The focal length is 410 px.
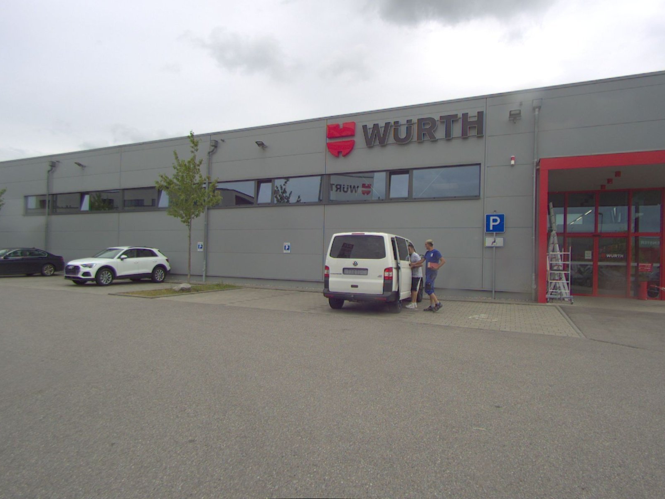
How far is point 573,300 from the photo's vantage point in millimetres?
12862

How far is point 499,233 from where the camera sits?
14043 mm

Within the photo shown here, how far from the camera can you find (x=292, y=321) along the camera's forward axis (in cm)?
831

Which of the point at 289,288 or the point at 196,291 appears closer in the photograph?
the point at 196,291

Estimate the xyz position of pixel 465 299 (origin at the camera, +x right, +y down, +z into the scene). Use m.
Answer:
(4.18, 1.51, 13.15)

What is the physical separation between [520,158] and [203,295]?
11116 millimetres

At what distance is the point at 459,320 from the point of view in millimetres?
9005

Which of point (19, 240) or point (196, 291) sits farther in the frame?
point (19, 240)

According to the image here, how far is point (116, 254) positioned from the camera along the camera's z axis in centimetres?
1686

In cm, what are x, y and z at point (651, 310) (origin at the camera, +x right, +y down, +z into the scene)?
(822, 152, 1095)

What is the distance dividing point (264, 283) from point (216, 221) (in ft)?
13.2

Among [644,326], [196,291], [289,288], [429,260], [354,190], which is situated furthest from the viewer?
[354,190]

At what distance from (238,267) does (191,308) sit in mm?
8459

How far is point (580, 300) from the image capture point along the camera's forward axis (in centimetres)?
1268

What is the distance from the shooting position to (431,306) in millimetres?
10954

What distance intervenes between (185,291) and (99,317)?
5.12m

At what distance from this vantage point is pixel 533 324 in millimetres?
8703

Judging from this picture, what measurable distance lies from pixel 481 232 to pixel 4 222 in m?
28.3

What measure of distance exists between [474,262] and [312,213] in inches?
254

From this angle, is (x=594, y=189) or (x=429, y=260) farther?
(x=594, y=189)

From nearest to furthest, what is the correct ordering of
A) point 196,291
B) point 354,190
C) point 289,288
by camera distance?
1. point 196,291
2. point 289,288
3. point 354,190

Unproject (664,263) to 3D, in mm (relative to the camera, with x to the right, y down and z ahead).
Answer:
(12162, 492, 15603)

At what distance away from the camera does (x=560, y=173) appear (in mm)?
14142
